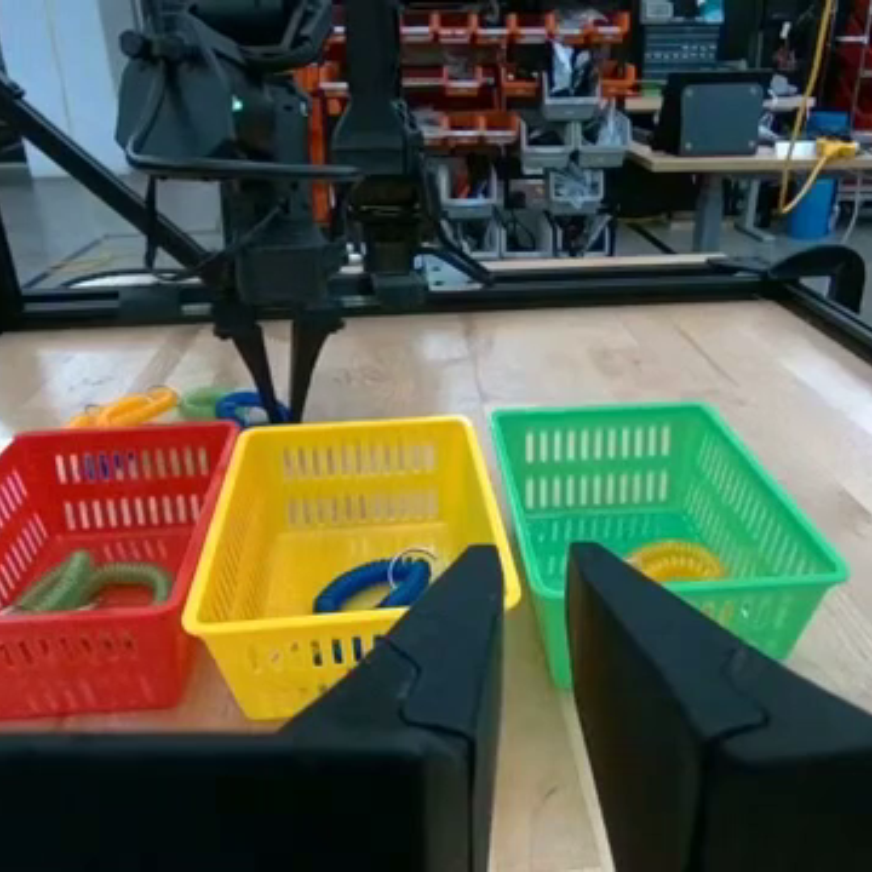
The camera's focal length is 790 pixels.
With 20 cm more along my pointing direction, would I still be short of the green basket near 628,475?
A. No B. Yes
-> B. Yes
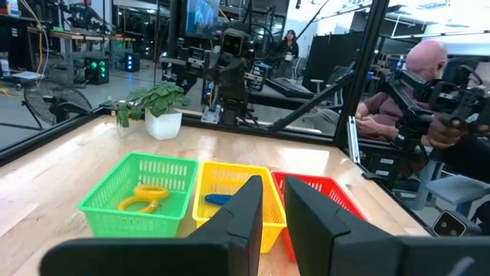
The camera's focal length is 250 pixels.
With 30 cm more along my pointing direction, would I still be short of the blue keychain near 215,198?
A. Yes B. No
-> B. No
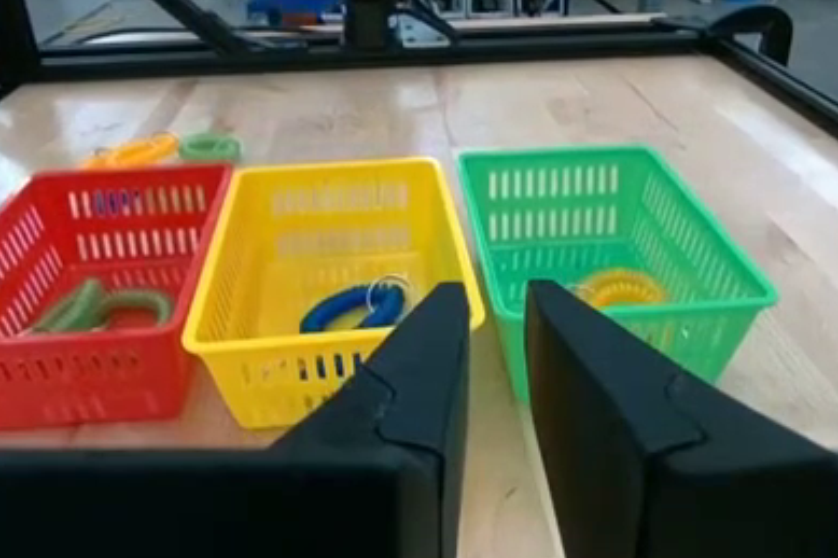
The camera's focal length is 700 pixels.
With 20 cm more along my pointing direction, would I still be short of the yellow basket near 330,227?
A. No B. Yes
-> B. Yes
